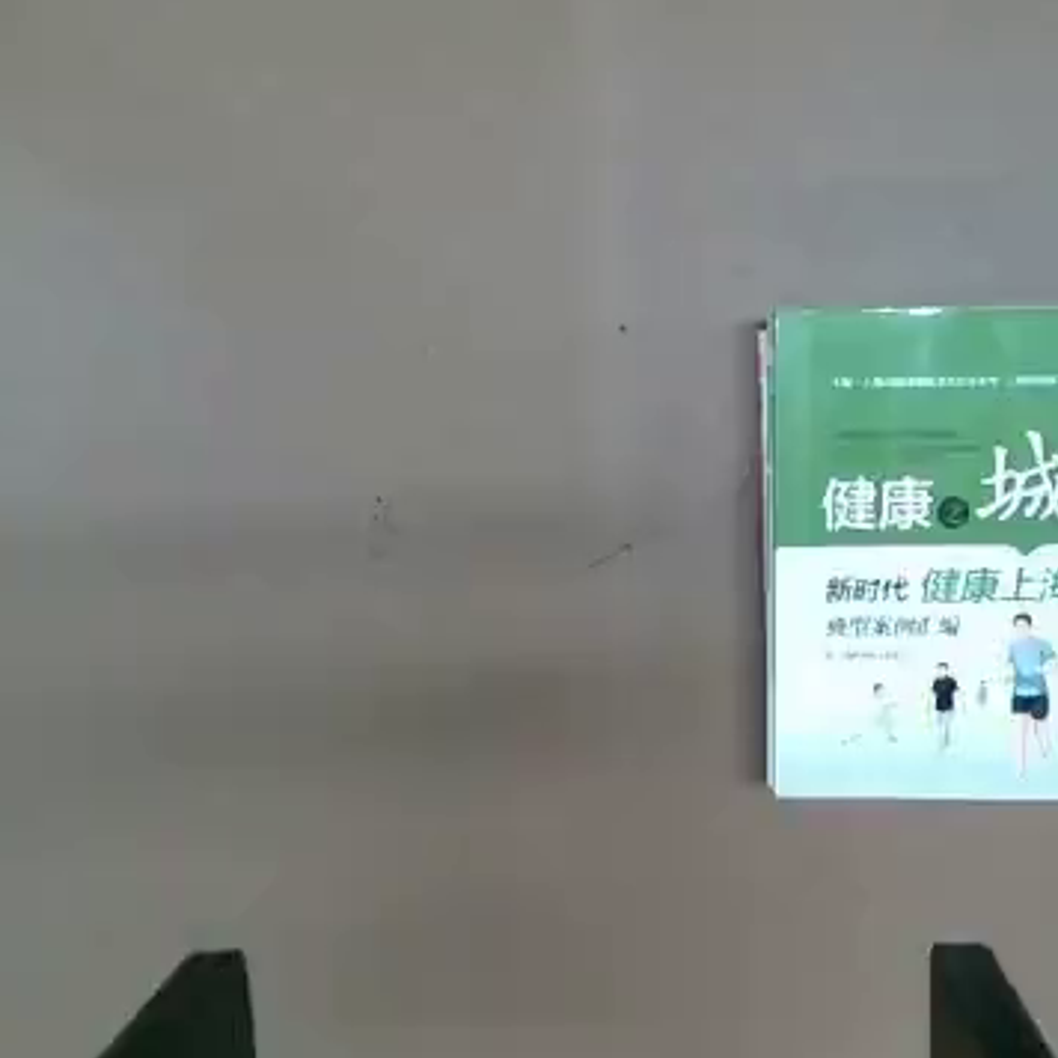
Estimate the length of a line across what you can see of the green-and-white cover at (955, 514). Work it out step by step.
True size: about 23.8 cm
Opposite edges: (955, 310), (955, 797)
Apparent size = 797 - 310 = 487 px
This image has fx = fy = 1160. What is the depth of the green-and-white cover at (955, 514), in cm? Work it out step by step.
Distance from the camera = focal length * true size / apparent size = 1160 * 23.8 / 487 = 56.7 cm
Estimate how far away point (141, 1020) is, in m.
0.140
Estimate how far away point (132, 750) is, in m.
0.627
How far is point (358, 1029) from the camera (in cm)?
64.4
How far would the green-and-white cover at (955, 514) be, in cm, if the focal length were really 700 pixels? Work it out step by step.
Distance from the camera = focal length * true size / apparent size = 700 * 23.8 / 487 = 34.2 cm
